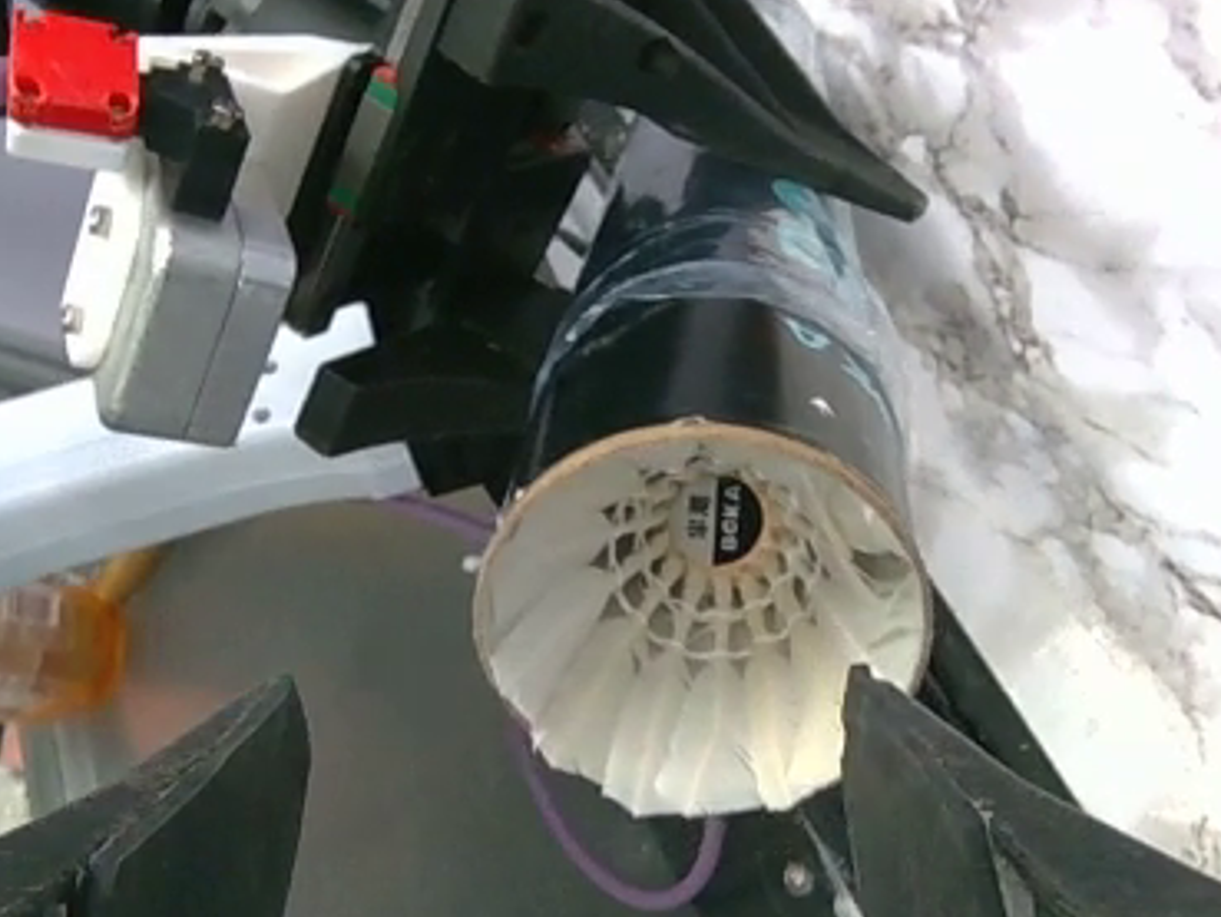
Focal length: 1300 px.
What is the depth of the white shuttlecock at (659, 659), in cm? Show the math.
Real span ≈ 6.1 cm
Opposite edges: (571, 770), (823, 455)
Span in pixels = √((823 - 571)² + (770 - 455)²) = 403 px
Depth = focal length × real span / span in pixels = 1300 × 6.1 / 403 = 19.7 cm
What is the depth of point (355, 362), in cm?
28.5
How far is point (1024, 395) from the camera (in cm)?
44.6
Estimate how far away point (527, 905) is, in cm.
55.0
